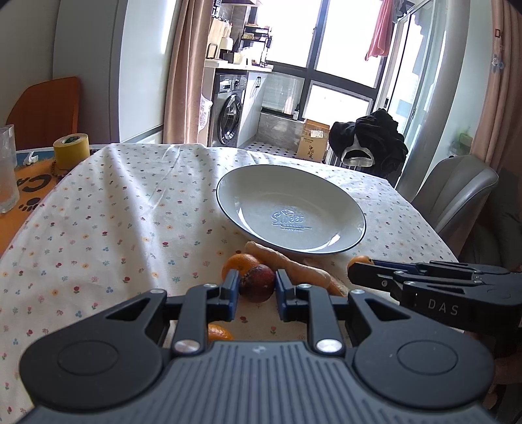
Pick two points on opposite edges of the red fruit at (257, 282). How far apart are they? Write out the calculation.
Real size ≈ 1.9 cm
Opposite edges: (245, 273), (271, 294)
Size in the image = √((271 - 245)² + (294 - 273)²) = 33 px
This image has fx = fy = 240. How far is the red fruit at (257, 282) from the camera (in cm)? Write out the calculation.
Depth = focal length · real size / size in the image = 240 · 1.9 / 33 = 13.8 cm
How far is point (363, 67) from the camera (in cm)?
216.8
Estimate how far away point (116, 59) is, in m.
0.653
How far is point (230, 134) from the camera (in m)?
2.022
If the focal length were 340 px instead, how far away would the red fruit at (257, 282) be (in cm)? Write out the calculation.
Depth = focal length · real size / size in the image = 340 · 1.9 / 33 = 19.6 cm
